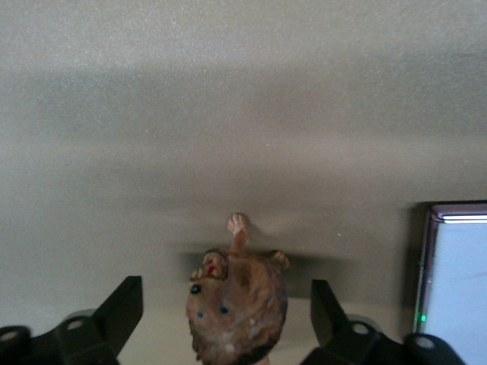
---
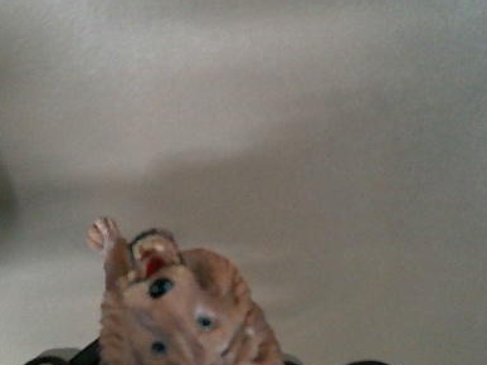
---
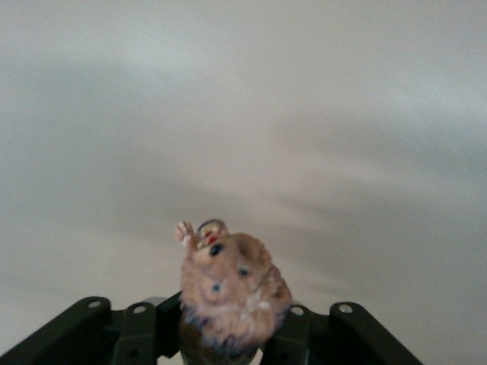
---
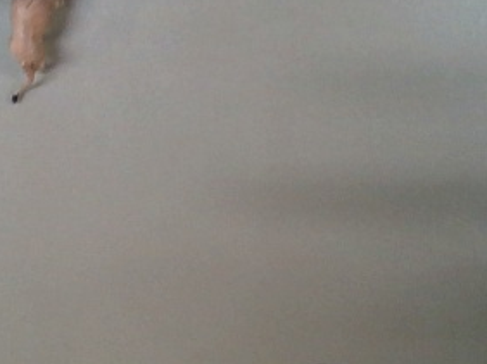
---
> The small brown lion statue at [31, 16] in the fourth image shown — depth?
47.6 cm
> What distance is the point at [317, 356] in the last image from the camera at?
60.8 cm
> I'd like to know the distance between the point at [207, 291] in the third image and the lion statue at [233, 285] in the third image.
1.0 cm
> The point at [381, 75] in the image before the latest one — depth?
20.1 cm
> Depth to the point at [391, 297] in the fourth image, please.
59.8 cm
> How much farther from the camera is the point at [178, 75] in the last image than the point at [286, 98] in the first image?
42.2 cm
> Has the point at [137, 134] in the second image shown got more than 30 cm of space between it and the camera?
no
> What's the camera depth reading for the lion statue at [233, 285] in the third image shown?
9.7 cm
